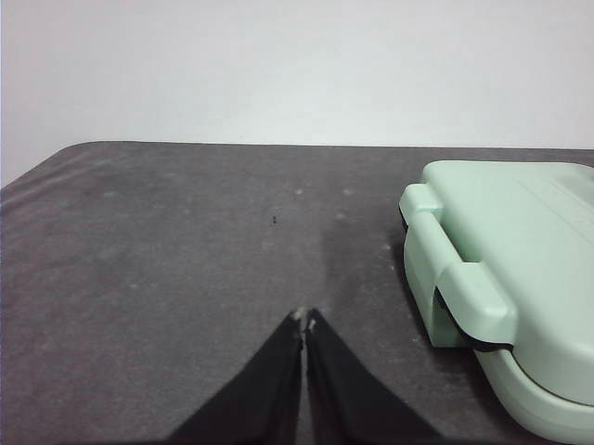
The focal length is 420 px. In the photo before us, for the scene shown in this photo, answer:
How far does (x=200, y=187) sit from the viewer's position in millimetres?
555

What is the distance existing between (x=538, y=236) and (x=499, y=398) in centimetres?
10.6

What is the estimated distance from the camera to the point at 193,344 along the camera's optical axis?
1.004 ft

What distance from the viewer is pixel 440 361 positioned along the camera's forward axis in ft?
0.97

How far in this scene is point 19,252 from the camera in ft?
1.35

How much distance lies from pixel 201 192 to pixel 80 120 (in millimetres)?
309

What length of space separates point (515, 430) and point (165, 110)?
64.3 centimetres

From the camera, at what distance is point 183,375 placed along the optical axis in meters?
0.28

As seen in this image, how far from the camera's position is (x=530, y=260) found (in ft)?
0.82

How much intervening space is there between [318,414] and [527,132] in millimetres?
752

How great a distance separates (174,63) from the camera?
2.159ft

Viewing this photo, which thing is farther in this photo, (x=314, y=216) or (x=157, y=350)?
(x=314, y=216)

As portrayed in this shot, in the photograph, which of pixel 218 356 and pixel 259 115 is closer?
pixel 218 356

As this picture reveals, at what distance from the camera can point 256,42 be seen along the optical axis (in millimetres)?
646

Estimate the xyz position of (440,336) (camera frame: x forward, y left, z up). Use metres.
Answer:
(0.297, -0.096, -0.080)

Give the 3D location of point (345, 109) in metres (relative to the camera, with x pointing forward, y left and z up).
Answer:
(0.698, -0.069, 0.188)

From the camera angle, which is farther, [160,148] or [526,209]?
[160,148]

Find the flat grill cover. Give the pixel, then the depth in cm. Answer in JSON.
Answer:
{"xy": [520, 251], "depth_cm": 26.0}
